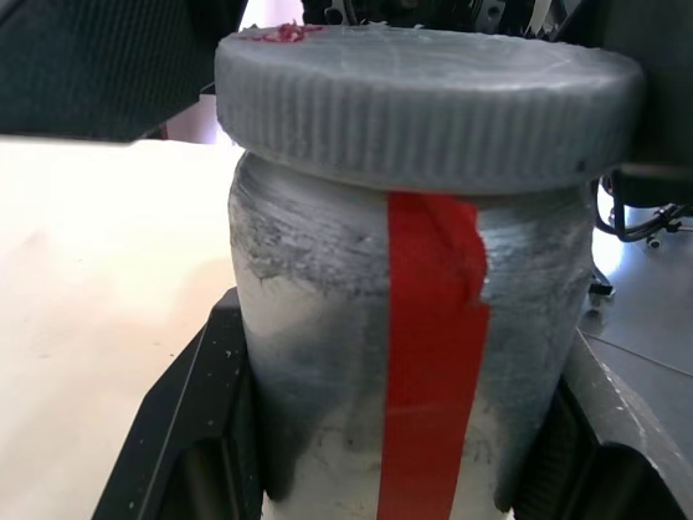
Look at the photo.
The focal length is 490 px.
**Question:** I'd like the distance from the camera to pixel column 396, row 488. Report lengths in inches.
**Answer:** 2.5

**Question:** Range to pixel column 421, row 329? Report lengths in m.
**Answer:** 0.055

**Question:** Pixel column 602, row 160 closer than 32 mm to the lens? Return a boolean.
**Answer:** False

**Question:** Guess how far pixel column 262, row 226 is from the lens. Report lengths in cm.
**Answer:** 5.8

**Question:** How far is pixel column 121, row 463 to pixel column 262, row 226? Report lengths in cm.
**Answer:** 3.2

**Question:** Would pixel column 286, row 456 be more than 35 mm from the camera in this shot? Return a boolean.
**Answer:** True

